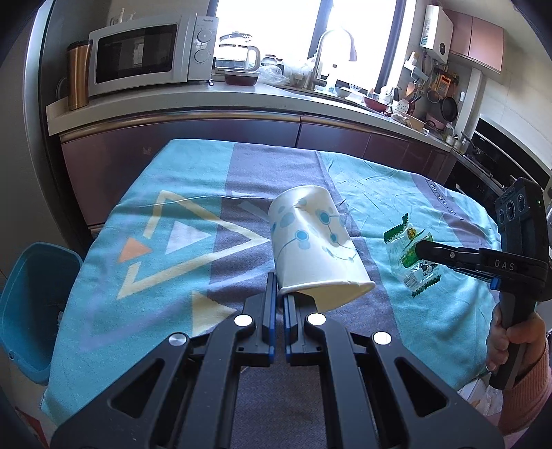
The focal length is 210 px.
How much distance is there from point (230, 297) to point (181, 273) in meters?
0.05

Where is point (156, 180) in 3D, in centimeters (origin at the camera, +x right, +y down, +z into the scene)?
(-16.5, -5.8, 25.2)

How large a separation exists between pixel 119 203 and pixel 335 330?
0.26 meters

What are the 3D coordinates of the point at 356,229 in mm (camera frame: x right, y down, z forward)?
(100, 8, 256)

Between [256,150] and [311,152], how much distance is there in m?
0.11

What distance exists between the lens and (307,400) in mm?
107

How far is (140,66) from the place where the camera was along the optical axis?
0.42 meters

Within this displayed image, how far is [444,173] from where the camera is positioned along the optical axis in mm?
1245

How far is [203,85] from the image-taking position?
0.54 meters

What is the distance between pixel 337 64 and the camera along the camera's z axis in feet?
3.31

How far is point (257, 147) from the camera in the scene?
0.38m

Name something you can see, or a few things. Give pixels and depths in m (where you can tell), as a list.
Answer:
- blue bin [31, 311]
- microwave [145, 59]
- wrapper [409, 257]: 0.173 m
- kettle [238, 55]: 0.718 m
- dented white paper cup [312, 244]: 0.117 m

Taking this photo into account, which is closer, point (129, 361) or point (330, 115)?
point (129, 361)

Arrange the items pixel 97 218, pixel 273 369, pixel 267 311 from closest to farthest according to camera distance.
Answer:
1. pixel 267 311
2. pixel 273 369
3. pixel 97 218

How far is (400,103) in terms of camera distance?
4.206 feet

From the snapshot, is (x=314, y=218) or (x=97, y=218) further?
(x=97, y=218)

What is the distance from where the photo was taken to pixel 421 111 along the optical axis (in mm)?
1452

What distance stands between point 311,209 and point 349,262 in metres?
0.04
